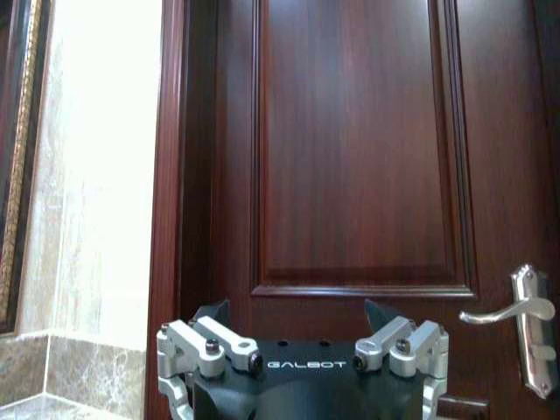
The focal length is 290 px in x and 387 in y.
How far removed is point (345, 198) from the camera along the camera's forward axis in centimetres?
56.5

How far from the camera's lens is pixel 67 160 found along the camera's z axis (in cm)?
81.4

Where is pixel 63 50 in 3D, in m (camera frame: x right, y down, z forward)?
(-0.673, -0.380, 0.853)

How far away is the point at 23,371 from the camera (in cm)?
68.8

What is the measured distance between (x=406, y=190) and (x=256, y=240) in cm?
31.6

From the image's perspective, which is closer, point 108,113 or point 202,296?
point 202,296

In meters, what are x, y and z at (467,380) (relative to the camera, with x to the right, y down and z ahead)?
(0.295, 0.197, 0.447)

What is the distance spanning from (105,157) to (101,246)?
0.181m

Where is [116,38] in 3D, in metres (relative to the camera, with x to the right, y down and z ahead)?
(-0.471, -0.375, 0.790)

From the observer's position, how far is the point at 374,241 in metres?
0.533

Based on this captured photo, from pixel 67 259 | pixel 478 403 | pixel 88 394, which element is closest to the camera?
pixel 478 403

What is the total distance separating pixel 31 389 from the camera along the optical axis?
2.298 ft

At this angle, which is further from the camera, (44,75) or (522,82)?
(44,75)

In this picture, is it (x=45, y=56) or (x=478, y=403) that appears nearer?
(x=478, y=403)

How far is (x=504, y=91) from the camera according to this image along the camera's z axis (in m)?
0.476

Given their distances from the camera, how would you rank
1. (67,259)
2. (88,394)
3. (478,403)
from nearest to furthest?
(478,403)
(88,394)
(67,259)

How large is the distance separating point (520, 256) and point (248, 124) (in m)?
0.557

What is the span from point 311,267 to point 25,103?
792mm

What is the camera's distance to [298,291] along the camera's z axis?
57.4 cm

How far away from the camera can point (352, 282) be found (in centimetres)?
54.0

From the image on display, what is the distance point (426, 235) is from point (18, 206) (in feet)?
3.079

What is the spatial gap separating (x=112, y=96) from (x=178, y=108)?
280 millimetres

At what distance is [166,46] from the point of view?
0.660m
